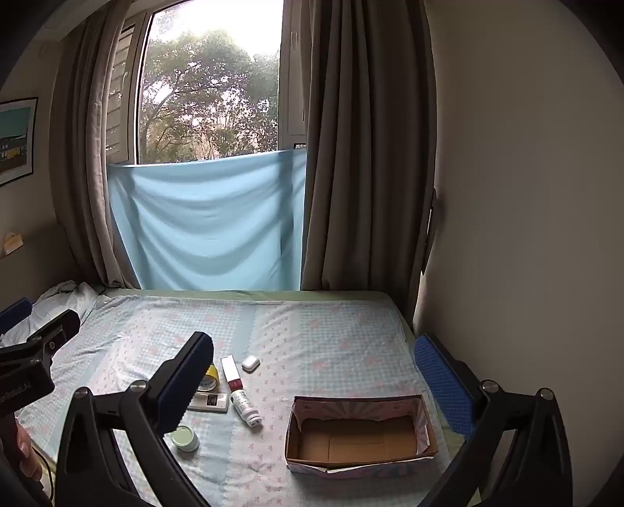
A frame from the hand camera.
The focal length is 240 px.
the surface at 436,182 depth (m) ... 0.895
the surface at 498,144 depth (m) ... 0.483
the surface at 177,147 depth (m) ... 1.035
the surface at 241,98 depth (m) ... 0.959
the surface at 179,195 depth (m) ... 1.103
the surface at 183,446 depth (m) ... 0.396
